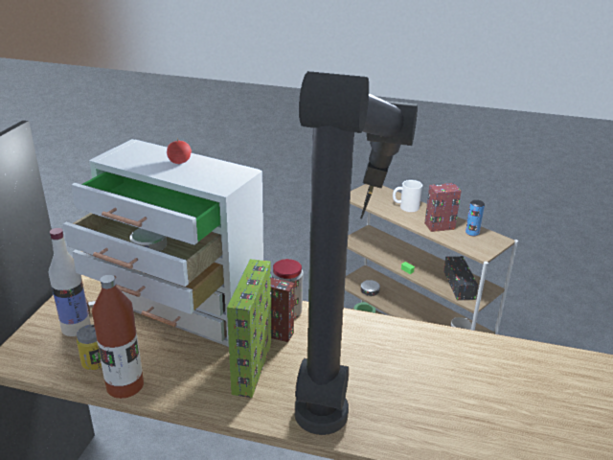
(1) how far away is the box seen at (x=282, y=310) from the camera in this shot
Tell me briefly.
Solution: I'd say 1.63 metres.
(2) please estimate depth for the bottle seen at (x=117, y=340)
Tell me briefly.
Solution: It's about 1.41 metres away.
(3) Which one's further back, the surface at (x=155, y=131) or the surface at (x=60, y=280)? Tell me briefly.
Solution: The surface at (x=155, y=131) is the farther one.
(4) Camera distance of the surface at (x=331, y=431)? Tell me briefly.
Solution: I'd say 1.41 metres.
